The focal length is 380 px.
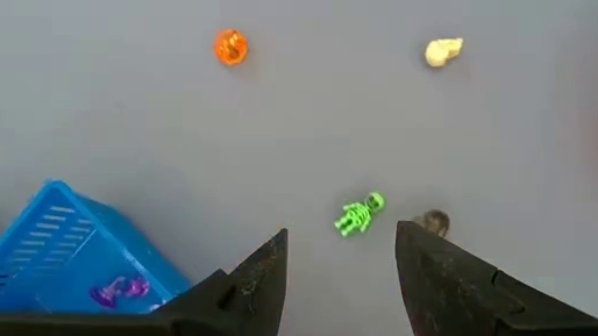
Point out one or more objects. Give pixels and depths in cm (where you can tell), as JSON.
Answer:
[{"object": "orange trinket", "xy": [229, 47], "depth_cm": 26.4}, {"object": "dark grey trinket", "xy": [432, 222]}, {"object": "green skeleton", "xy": [358, 213], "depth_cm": 24.0}]

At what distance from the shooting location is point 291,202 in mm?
257

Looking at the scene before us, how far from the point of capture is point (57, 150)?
11.21 inches

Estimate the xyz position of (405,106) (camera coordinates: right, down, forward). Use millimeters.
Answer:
(71, -41, 254)

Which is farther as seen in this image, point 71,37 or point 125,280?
point 71,37

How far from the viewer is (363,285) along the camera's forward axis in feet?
0.805

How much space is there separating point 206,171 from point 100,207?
0.072 m

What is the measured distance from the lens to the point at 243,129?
26.7 cm

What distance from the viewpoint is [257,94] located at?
0.268m

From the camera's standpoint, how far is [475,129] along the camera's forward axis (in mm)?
246

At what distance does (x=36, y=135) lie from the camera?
288mm

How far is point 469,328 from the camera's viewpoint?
0.215 ft

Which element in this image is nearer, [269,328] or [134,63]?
[269,328]

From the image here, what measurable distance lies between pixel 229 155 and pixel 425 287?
0.202m

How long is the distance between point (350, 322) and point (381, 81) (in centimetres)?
16.2

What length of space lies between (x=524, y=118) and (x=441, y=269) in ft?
0.694

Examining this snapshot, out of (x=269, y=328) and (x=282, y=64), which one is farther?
(x=282, y=64)

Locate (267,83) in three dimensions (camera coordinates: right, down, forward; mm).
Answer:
(-23, -60, 268)
